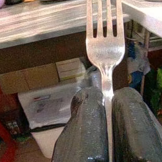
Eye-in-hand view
<question>Ranking the point at (60, 21) and the point at (61, 67) by distance from the camera, which comes out farther?</question>
<answer>point at (61, 67)</answer>
<question>Ranking the fork at (104, 44) and the point at (148, 127) by distance from the camera, which comes out farther?</question>
<answer>fork at (104, 44)</answer>
<question>Ranking the point at (29, 52) and the point at (40, 122) by distance from the camera, which comes out farther?</question>
<answer>point at (40, 122)</answer>
<question>Ranking the point at (82, 73) and the point at (35, 49) by distance from the camera, which comes out farther?</question>
<answer>point at (82, 73)</answer>
<question>What's the as-the-crow-flies distance from the point at (61, 67) to the fork at (104, 44)? I need it in cm.</question>
<answer>98.7</answer>
